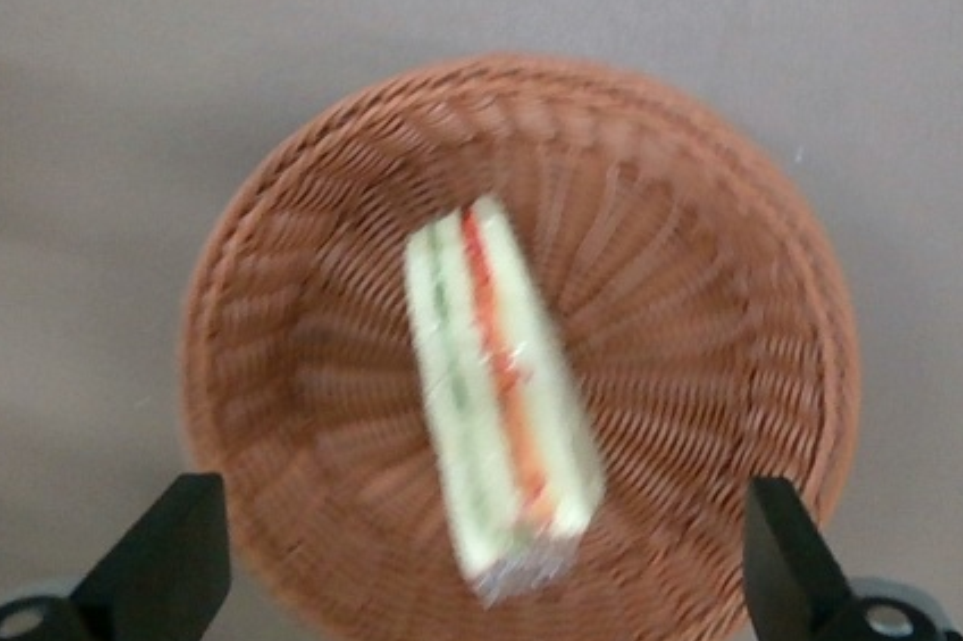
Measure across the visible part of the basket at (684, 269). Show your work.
Physical size: about 28.8 cm
Edge pixels: (319, 629), (715, 117)
Size in pixels = sqrt((715 - 319)^2 + (629 - 117)^2) = 647 px
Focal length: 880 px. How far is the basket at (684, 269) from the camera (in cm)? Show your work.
Distance = focal length * physical size / size in pixels = 880 * 28.8 / 647 = 39.2 cm
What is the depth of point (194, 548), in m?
0.134
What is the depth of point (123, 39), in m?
0.408
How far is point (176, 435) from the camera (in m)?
0.441
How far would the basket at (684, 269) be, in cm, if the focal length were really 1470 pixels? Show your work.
Distance = focal length * physical size / size in pixels = 1470 * 28.8 / 647 = 65.4 cm
